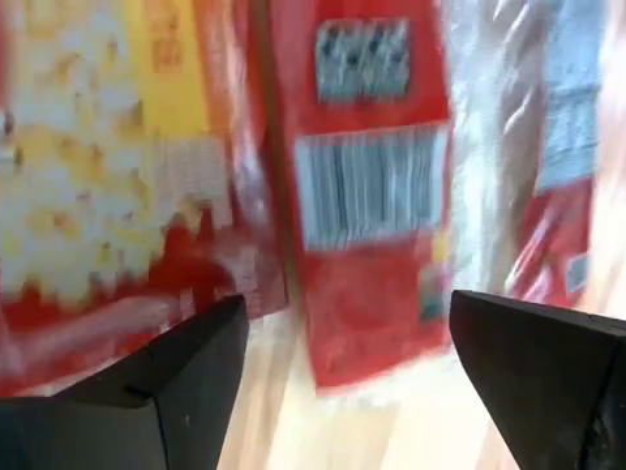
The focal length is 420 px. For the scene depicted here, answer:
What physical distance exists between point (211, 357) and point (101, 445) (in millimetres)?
34

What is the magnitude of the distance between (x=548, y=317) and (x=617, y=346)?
1.3 cm

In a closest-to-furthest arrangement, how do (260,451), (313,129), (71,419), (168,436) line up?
(71,419) < (168,436) < (313,129) < (260,451)

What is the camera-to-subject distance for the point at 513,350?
0.252 ft

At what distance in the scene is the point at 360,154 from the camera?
0.357 feet

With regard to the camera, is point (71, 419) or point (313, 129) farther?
point (313, 129)

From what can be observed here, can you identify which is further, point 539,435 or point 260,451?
point 260,451

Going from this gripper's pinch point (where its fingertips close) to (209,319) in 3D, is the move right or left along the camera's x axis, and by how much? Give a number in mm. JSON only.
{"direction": "left", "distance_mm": 31}

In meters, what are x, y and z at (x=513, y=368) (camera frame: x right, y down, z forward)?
(0.037, 0.025, 0.077)

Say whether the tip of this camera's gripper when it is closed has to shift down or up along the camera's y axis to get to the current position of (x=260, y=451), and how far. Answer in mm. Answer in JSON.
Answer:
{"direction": "down", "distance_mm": 53}

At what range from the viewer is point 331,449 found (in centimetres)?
15.2

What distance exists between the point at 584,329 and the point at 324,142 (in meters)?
0.067

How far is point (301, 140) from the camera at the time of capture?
0.340ft

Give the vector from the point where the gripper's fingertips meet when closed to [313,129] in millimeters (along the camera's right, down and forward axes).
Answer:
(-9, -46, -6)

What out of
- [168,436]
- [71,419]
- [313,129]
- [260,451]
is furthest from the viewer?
[260,451]

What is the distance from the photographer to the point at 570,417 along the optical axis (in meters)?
0.062

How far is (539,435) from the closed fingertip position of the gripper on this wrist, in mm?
50

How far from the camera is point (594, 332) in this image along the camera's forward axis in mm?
68

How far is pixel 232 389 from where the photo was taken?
0.312ft

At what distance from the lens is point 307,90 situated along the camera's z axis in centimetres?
10.1

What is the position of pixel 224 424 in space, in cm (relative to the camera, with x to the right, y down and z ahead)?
(-1.9, 4.1, 9.0)

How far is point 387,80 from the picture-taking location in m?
0.107

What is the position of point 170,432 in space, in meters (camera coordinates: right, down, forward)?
(-0.023, 0.032, 0.068)

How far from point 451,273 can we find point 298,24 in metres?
0.083

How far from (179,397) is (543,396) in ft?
0.198

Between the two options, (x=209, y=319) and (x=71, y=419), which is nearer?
(x=71, y=419)
